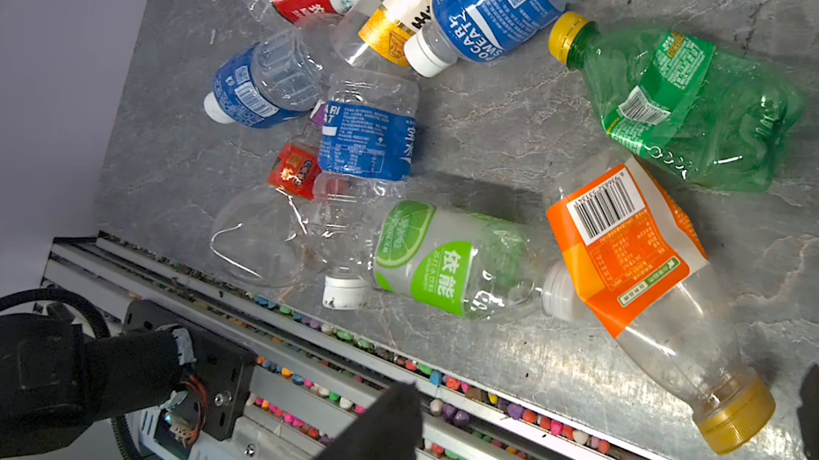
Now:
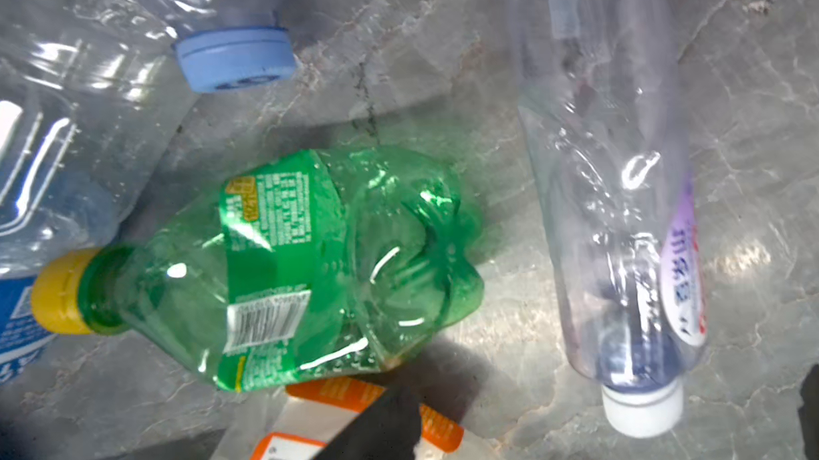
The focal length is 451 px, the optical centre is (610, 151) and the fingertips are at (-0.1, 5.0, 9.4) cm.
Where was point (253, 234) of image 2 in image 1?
[663, 64]
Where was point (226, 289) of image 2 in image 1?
[638, 78]
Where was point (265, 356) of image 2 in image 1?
[631, 125]
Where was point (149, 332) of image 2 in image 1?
[589, 77]
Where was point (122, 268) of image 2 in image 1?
[596, 37]
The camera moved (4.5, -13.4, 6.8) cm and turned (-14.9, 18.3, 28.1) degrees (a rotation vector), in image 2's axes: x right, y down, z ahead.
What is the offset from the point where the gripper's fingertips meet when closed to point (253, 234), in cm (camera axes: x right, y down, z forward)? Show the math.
Match in image 1: (663, 64)
Lens distortion: small
With the camera's turn undone = (663, 64) rotated by (14.9, -18.3, -28.1) degrees = (436, -48)
Parallax in y = -48 - 234 = -282 px
Pixels from centre = -48 - 151 = -199 px
Depth = (focal length * move down - pixels from centre * move ahead) / parallax = (451 * (-13.4) - (-199) * 6.8) / (-282) = (-6043.4 - (-1353.2)) / (-282) = -4690.2 / (-282) = 16.6 cm
Right of the camera: about -13.2 cm
Down from the camera: about 2.9 cm
From the fingertips = (right, down, depth) - fingertips = (-13.2, 2.9, 16.6) - (-0.1, 5.0, 9.4) = (-13.1, -2.1, 7.2) cm
Is that point where the fingertips would close? no
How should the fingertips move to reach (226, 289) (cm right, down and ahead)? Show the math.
Match in image 1: (638, 78)
Lens distortion: small
With the camera's turn undone = (638, 78) rotated by (14.9, -18.3, -28.1) degrees = (418, -21)
Parallax in y = -21 - 289 = -310 px
Pixels from centre = -21 - 151 = -172 px
Depth = (focal length * move down - pixels from centre * move ahead) / parallax = (451 * (-13.4) - (-172) * 6.8) / (-310) = (-6043.4 - (-1169.6)) / (-310) = -4873.8 / (-310) = 15.7 cm
Right of the camera: about -13.4 cm
Down from the camera: about 4.5 cm
From the fingertips = (right, down, depth) - fingertips = (-13.4, 4.5, 15.7) - (-0.1, 5.0, 9.4) = (-13.3, -0.5, 6.3) cm
Is that point where the fingertips would close? no
